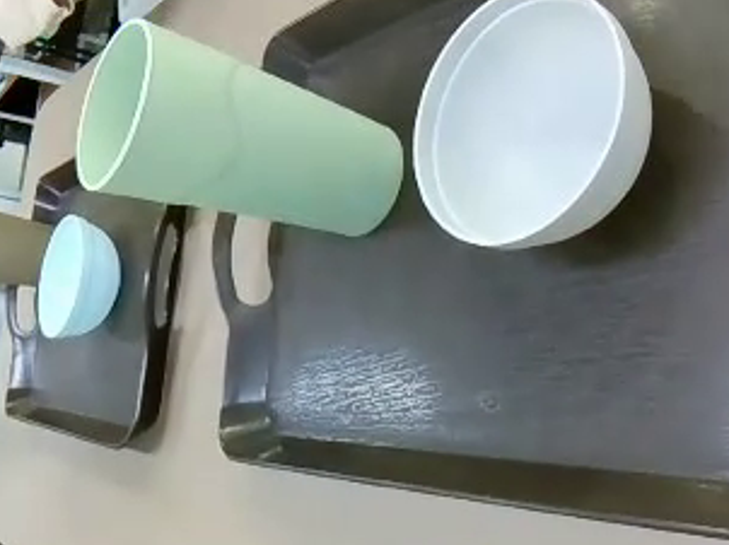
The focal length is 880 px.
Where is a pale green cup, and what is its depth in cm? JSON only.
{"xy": [189, 129], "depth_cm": 38.5}
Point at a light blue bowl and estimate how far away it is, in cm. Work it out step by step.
Position in the image: (83, 273)
Edges: (78, 218), (78, 333)
Span in pixels = 333 - 218 = 115 px
Real span ≈ 10.3 cm
Depth = focal length · real span / span in pixels = 880 · 10.3 / 115 = 78.8 cm
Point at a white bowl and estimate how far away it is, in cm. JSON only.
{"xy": [534, 107], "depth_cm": 37.2}
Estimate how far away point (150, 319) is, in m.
0.69
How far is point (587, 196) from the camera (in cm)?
29.7
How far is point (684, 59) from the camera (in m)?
0.32
